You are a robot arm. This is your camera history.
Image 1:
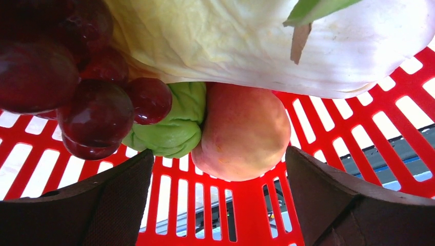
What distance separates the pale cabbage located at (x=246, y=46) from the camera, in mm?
80 mm
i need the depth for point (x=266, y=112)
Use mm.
148 mm
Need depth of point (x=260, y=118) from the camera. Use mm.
145 mm
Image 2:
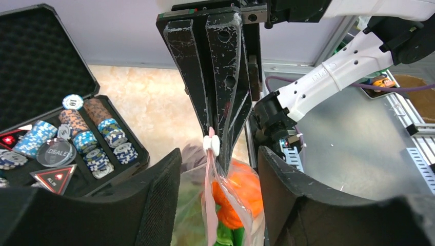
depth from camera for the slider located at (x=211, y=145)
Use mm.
169 mm
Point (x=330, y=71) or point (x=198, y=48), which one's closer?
Point (x=198, y=48)
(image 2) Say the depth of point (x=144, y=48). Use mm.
694 mm
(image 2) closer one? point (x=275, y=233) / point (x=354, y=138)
Point (x=275, y=233)
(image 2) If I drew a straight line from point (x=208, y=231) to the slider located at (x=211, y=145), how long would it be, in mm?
76 mm
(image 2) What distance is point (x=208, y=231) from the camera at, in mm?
184 mm
